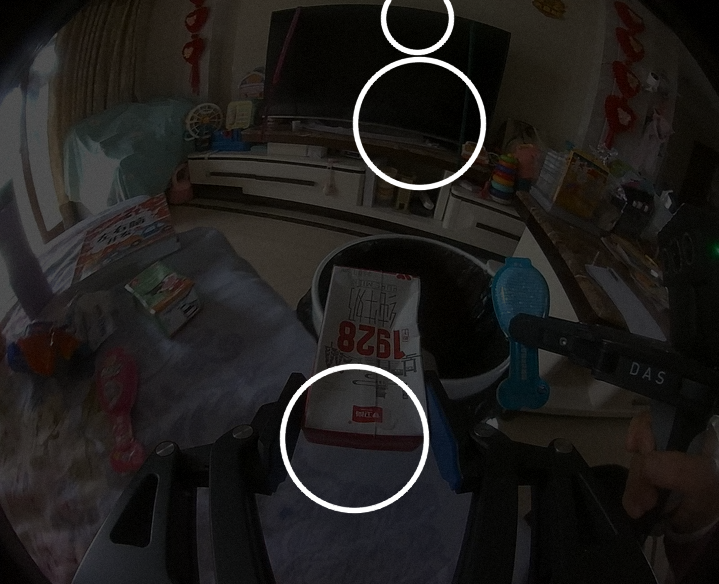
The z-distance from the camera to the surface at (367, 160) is 1.13 meters.
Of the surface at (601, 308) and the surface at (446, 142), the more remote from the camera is the surface at (446, 142).
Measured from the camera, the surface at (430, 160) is 1.01 meters away.
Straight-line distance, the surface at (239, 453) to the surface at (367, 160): 1.29 meters.
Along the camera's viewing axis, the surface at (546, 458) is 0.06 meters out.
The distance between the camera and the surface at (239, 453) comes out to 0.07 meters.
